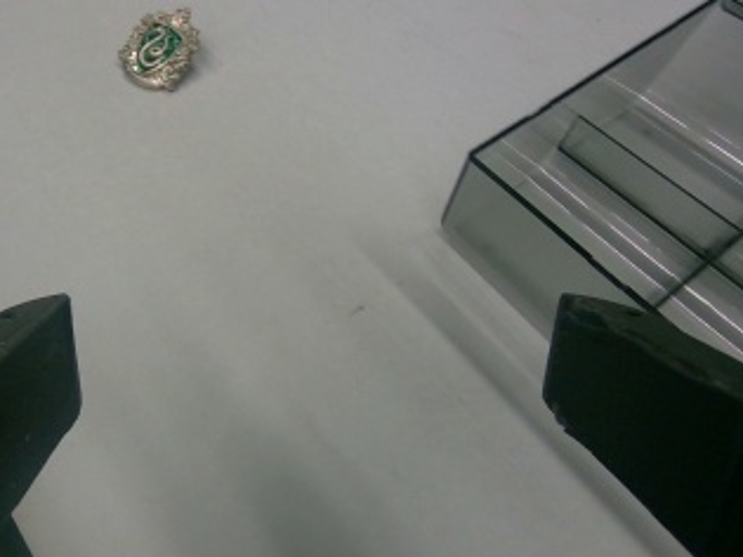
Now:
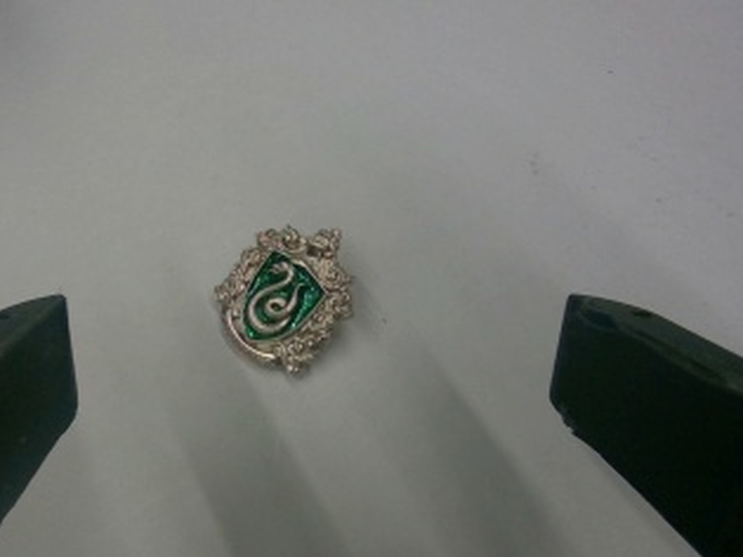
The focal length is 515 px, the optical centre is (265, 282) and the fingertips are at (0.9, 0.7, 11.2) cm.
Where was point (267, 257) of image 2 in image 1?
[149, 27]
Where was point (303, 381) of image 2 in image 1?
[174, 92]
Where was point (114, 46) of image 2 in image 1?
out of view
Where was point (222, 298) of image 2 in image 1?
[123, 56]
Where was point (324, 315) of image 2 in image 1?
[183, 51]
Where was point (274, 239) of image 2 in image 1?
[152, 18]
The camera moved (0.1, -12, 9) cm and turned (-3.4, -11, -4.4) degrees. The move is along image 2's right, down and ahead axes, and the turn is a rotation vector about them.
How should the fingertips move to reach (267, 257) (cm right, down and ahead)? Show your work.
Same point in image 1: (149, 27)
Lens distortion: small
Without the rotation = (149, 27) rotated by (3.4, 11, 4.4) degrees = (269, -11)
Shift in y = -11 - 257 = -268 px
Pixels from centre = -11 - 282 = -293 px
Depth = (focal length × move down - pixels from centre × move ahead) / shift = (515 × (-12) - (-293) × 9) / (-268) = (-6180 - (-2637)) / (-268) = -3543 / (-268) = 13.2 cm
Right of the camera = (x - centre x) × depth / focal length = (267 - 265) × 13.2 / 515 = 0.1 cm
Down from the camera = (y - centre y) × depth / focal length = (257 - 282) × 13.2 / 515 = -0.6 cm
Offset = (right, down, depth) - fingertips = (0.1, -0.6, 13.2) - (0.9, 0.7, 11.2) = (-0.8, -1.3, 2.0) cm
Between the fingers? no
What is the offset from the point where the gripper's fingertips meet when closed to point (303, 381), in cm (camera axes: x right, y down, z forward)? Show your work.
Same point in image 1: (174, 92)
Lens distortion: small
Without the rotation = (174, 92) rotated by (3.4, 11, 4.4) degrees = (289, 56)
Shift in y = 56 - 381 = -325 px
Pixels from centre = 56 - 282 = -226 px
Depth = (focal length × move down - pixels from centre × move ahead) / shift = (515 × (-12) - (-226) × 9) / (-325) = (-6180 - (-2034)) / (-325) = -4146 / (-325) = 12.8 cm
Right of the camera = (x - centre x) × depth / focal length = (303 - 265) × 12.8 / 515 = 0.9 cm
Down from the camera = (y - centre y) × depth / focal length = (381 - 282) × 12.8 / 515 = 2.5 cm
Offset = (right, down, depth) - fingertips = (0.9, 2.5, 12.8) - (0.9, 0.7, 11.2) = (0.0, 1.8, 1.6) cm
Between the fingers? no
